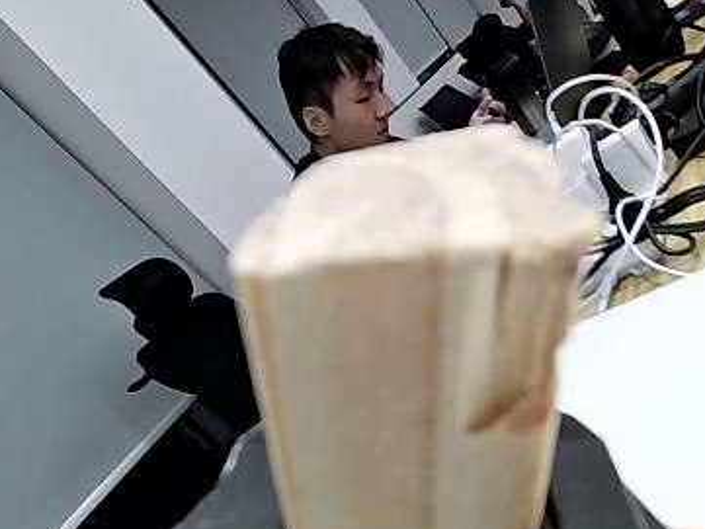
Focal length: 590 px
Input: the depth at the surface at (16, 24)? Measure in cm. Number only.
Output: 180.8
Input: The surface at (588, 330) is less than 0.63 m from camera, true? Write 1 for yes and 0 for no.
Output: 1
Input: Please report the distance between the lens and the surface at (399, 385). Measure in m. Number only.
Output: 0.053
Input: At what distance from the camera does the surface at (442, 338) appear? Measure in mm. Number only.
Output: 51
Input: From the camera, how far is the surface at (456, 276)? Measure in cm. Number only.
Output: 4.9
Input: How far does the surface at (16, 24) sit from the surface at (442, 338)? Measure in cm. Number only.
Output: 205.9
